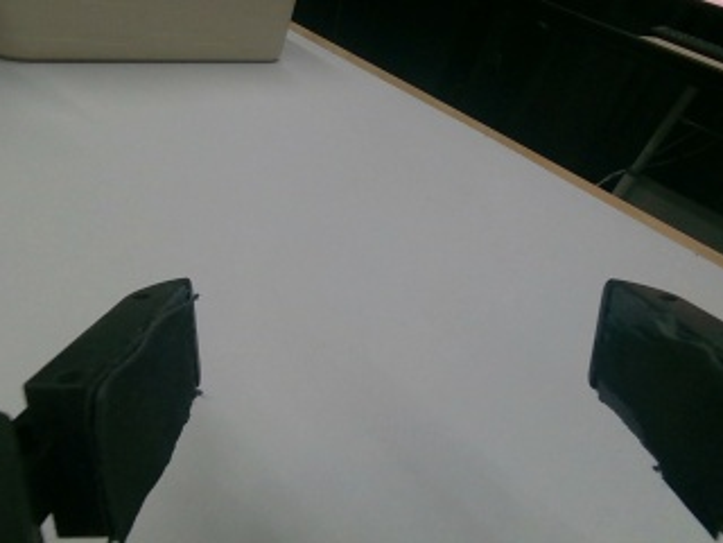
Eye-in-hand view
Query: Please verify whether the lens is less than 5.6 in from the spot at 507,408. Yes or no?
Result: no
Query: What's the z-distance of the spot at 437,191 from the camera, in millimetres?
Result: around 335 mm
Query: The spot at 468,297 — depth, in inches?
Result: around 9.8 in
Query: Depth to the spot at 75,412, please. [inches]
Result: around 2.4 in
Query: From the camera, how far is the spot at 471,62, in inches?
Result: around 58.3 in
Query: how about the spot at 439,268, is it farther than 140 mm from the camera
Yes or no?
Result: yes
